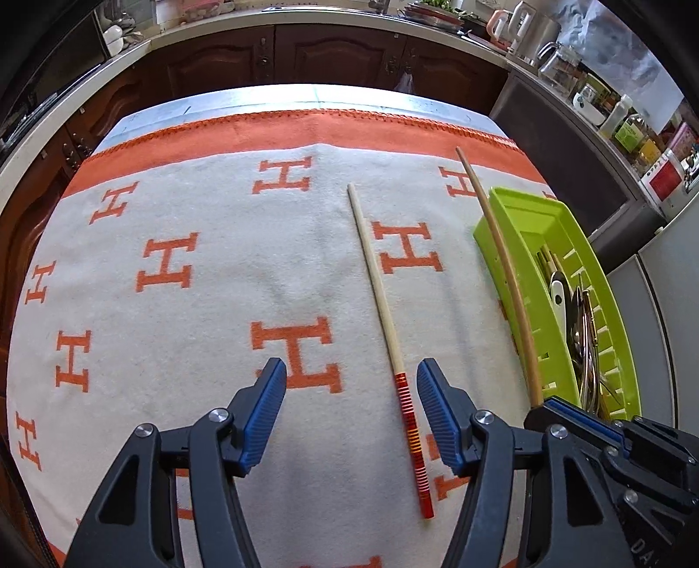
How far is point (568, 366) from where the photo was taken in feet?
0.383

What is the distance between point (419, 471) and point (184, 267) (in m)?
0.195

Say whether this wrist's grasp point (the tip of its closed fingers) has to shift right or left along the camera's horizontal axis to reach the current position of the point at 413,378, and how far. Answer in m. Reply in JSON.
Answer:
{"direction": "right", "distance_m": 0.039}

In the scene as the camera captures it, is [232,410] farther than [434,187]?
No

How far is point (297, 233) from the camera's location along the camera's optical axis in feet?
0.594

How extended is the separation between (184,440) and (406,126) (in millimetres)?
352

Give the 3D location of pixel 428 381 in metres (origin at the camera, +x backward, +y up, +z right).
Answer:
(-0.104, -0.035, 0.033)

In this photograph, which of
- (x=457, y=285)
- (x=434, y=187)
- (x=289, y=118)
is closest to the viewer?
(x=457, y=285)

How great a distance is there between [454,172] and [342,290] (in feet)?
0.618

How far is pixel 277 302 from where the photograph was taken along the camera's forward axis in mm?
157

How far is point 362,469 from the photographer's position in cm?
12.3

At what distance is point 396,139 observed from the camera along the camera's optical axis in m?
0.256

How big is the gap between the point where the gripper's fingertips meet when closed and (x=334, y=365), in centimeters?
1.8

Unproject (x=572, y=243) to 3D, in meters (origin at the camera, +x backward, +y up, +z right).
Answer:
(-0.194, 0.053, 0.223)

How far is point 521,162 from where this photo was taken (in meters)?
0.303

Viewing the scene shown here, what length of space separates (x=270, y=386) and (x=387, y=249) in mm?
126

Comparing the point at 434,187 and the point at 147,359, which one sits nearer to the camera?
the point at 147,359

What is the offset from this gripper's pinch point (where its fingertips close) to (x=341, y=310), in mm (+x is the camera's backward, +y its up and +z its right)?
(-31, 27, -4)

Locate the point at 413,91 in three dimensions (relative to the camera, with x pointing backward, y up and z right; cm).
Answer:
(-64.4, 64.6, 20.5)

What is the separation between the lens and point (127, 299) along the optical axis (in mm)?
140

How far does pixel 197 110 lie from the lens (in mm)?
255

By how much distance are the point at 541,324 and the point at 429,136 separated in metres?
0.251

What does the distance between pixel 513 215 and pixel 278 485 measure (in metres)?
0.269

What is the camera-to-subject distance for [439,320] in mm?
168

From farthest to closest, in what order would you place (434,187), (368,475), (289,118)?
(289,118)
(434,187)
(368,475)

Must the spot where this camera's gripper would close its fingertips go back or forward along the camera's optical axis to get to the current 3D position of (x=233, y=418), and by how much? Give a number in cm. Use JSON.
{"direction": "back", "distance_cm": 5.5}

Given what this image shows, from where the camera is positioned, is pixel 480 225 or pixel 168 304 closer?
pixel 168 304
